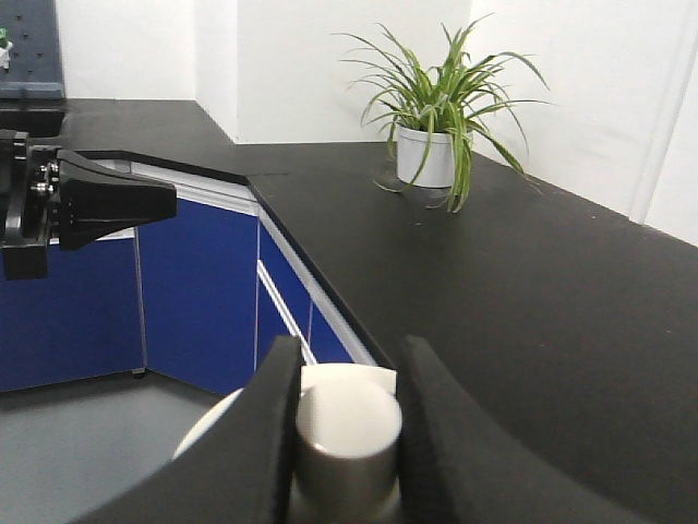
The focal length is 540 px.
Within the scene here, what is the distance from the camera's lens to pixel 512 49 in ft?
4.760

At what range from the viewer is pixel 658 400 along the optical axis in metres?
0.596

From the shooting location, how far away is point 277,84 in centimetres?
146.5

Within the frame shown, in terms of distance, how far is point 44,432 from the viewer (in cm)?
147.8

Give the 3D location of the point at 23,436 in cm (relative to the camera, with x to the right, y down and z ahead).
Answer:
(-87.5, 51.7, 146.6)

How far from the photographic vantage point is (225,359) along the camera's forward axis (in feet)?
4.946

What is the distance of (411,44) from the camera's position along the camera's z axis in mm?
1556

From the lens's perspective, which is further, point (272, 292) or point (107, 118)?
point (107, 118)

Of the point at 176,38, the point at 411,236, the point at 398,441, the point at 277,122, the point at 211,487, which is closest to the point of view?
the point at 211,487

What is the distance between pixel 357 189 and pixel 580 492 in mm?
1139

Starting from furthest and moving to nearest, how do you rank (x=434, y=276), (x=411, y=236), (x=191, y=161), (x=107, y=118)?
(x=107, y=118)
(x=191, y=161)
(x=411, y=236)
(x=434, y=276)

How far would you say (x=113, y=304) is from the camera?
152.9cm

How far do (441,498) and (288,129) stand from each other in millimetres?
1516

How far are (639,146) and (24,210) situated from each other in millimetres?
1163

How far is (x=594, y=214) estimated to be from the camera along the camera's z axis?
1.169 m

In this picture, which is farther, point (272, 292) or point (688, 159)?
point (272, 292)

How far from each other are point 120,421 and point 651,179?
1476mm

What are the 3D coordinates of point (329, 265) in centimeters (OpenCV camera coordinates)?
(-2.7, 3.2, 83.8)

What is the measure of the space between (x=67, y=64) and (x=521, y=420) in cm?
193.1

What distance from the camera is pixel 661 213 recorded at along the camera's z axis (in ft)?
3.613

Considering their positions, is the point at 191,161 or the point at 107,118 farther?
the point at 107,118

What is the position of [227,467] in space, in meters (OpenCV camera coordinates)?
(-0.016, 0.029, 0.071)

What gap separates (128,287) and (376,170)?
780 millimetres
